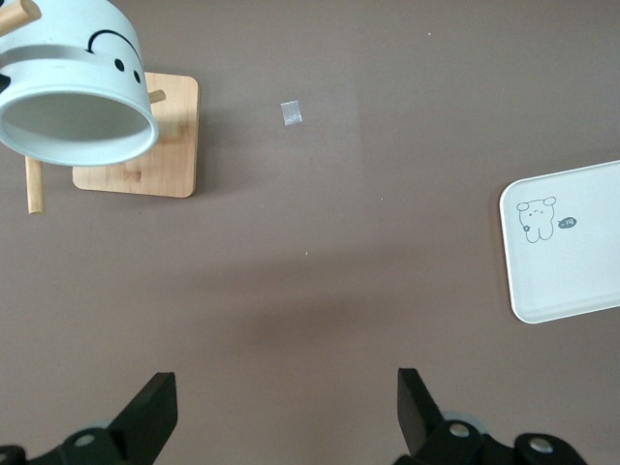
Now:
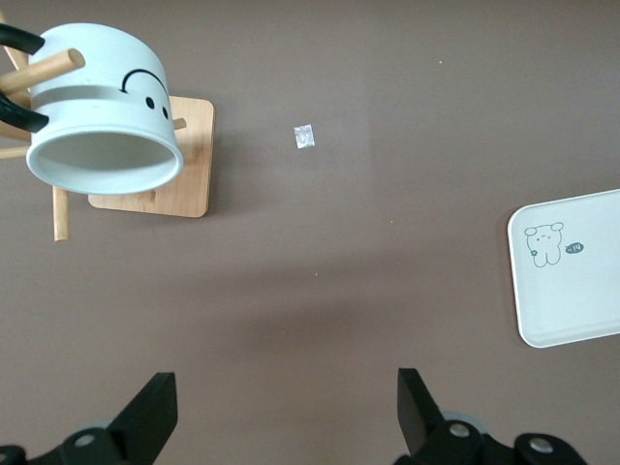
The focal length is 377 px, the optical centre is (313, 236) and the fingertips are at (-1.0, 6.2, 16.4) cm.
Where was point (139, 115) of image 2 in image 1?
[108, 77]
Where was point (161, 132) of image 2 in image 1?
[132, 95]
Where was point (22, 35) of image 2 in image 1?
out of view
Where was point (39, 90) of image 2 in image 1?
[1, 50]
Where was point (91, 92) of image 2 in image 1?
[55, 52]
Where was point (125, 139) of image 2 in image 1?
[93, 102]
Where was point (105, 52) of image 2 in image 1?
[69, 11]
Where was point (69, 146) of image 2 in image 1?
[34, 110]
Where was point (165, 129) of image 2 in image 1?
[137, 93]
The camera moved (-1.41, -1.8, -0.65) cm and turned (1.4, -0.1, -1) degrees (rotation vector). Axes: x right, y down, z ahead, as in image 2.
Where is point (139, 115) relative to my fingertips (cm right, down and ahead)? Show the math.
Match in image 1: (108, 77)
Lens distortion: small
With the camera's turn undone = (108, 77) rotated by (-1.4, 0.1, 1) degrees = (114, 84)
Parallax in y = 84 − 115 = -31 px
Pixels from centre = 84 − 236 = -152 px
Depth = (focal length × move down − pixels from centre × move ahead) ÷ parallax = (377 × (-1.8) − (-152) × (-0.65)) ÷ (-31) = (-678.6 − 98.8) ÷ (-31) = -777.4 ÷ (-31) = 25.1 cm
Right of the camera = (x − centre x) × depth ÷ focal length = (139 − 313) × 25.1 ÷ 377 = -11.6 cm
Down from the camera = (y − centre y) × depth ÷ focal length = (115 − 236) × 25.1 ÷ 377 = -8.1 cm
From the fingertips = (right, down, depth) − fingertips = (-11.6, -8.1, 25.1) − (-1.0, 6.2, 16.4) = (-10.6, -14.3, 8.7) cm
If I closed now, would that point be between the fingertips? no
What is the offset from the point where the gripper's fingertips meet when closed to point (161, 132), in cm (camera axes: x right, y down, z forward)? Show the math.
Match in image 1: (132, 95)
Lens distortion: small
With the camera's turn undone = (132, 95) rotated by (-1.4, 0.1, 1) degrees = (137, 102)
Parallax in y = 102 − 132 = -30 px
Pixels from centre = 102 − 236 = -134 px
Depth = (focal length × move down − pixels from centre × move ahead) ÷ parallax = (377 × (-1.8) − (-134) × (-0.65)) ÷ (-30) = (-678.6 − 87.1) ÷ (-30) = -765.7 ÷ (-30) = 25.5 cm
Right of the camera = (x − centre x) × depth ÷ focal length = (161 − 313) × 25.5 ÷ 377 = -10.3 cm
Down from the camera = (y − centre y) × depth ÷ focal length = (132 − 236) × 25.5 ÷ 377 = -7.0 cm
From the fingertips = (right, down, depth) − fingertips = (-10.3, -7.0, 25.5) − (-1.0, 6.2, 16.4) = (-9.3, -13.2, 9.1) cm
If I closed now, would that point be between the fingertips? no
